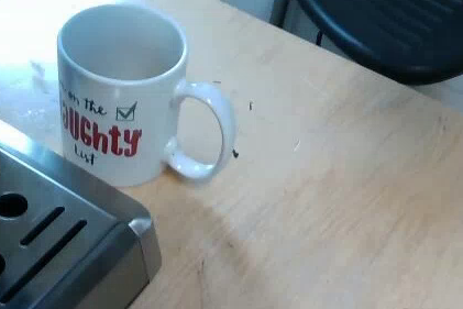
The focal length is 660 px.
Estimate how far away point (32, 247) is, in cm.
34.9
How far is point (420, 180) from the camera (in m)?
0.50
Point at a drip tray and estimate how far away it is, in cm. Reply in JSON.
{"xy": [6, 247], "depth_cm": 34.8}
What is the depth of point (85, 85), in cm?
39.2
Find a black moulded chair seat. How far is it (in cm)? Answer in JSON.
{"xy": [416, 11], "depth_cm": 100.2}
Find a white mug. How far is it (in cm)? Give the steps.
Location: (122, 53)
Opposite edges: (141, 7), (151, 178)
Size in the image = √((151 − 141)² + (178 − 7)²) = 171 px
Physical size ≈ 11.3 cm
Distance = focal length × physical size / size in the image = 660 × 11.3 / 171 = 43.6 cm
